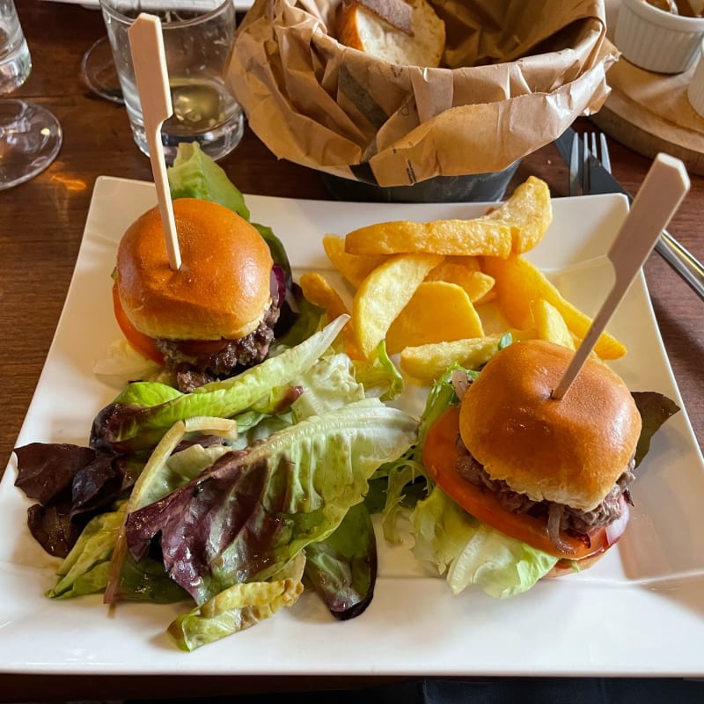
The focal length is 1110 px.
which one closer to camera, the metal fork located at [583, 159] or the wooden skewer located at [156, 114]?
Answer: wooden skewer
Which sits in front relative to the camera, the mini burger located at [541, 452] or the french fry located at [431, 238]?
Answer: mini burger
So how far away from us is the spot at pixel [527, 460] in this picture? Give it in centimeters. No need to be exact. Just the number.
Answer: 38
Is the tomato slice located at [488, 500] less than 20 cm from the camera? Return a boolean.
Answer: false
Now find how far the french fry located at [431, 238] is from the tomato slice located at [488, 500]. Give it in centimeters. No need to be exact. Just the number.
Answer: 12
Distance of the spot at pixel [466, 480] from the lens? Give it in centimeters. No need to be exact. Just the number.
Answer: 40
